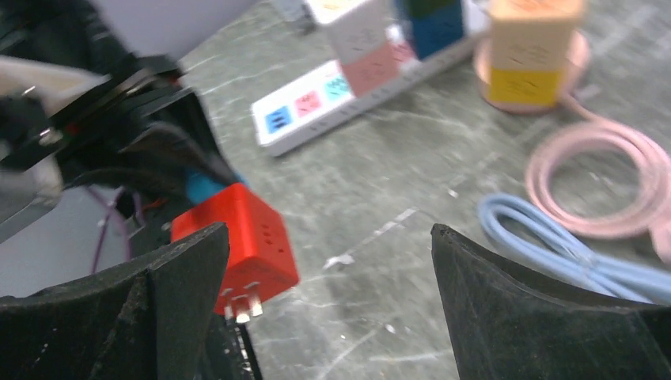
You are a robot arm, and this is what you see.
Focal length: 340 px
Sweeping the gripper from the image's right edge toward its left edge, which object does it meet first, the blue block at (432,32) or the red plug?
The blue block
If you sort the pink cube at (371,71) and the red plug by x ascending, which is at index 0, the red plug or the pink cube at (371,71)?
The red plug
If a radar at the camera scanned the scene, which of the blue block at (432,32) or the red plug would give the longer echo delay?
The blue block
